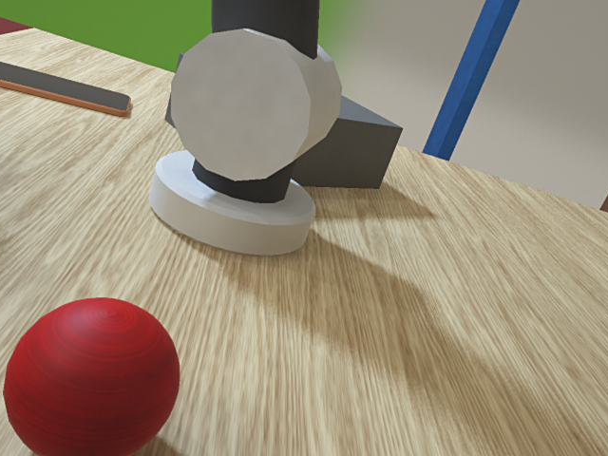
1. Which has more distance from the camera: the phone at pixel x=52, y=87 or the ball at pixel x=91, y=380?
phone
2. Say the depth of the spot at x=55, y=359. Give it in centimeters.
20.3
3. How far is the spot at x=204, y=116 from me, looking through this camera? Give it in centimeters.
41.5
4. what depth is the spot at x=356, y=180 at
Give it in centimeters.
69.2
